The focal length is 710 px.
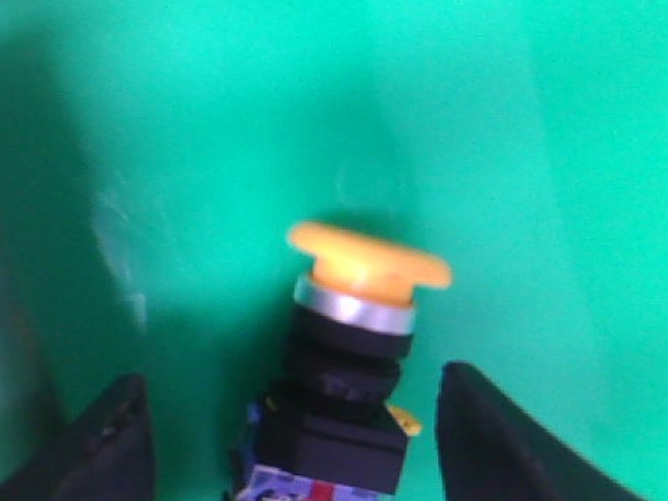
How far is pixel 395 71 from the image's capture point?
0.513 feet

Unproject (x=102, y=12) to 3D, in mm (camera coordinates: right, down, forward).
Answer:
(-47, -48, 140)

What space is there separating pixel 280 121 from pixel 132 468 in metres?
0.080

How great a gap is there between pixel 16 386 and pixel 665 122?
0.500 feet

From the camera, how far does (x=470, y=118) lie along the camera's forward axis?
0.530 feet

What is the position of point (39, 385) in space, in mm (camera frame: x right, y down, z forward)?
(-50, 23, 118)

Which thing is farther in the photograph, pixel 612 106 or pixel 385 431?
pixel 612 106

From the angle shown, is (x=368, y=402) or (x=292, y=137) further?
(x=292, y=137)

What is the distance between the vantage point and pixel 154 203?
0.145m

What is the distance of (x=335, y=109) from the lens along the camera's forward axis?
0.154 m

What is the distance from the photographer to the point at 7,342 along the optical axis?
11.3 centimetres

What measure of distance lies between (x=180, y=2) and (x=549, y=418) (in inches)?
4.92

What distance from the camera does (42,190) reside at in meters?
0.139

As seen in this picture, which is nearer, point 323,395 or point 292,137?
point 323,395

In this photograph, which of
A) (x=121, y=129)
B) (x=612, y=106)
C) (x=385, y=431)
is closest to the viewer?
(x=385, y=431)

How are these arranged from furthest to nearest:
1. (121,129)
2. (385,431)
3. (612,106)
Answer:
(612,106)
(121,129)
(385,431)

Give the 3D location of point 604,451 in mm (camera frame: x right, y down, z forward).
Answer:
(64, 47, 174)

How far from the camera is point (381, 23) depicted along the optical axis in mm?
155

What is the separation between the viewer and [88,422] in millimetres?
93

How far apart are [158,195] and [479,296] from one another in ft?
0.247

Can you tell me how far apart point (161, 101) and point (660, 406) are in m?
0.137

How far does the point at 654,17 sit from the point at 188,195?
4.58 inches

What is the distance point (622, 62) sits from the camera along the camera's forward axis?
17.0 centimetres
